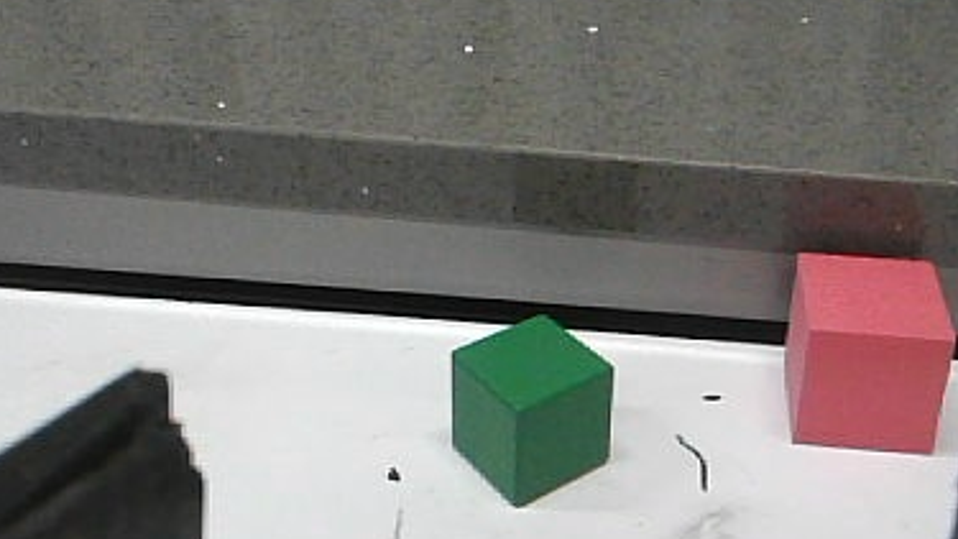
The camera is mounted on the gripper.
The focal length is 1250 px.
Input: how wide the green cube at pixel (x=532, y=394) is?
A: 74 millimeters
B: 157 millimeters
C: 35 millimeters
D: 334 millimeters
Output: A
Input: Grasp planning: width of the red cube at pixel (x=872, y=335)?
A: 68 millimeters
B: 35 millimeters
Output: A
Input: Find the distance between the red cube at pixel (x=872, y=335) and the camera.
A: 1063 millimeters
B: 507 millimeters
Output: B
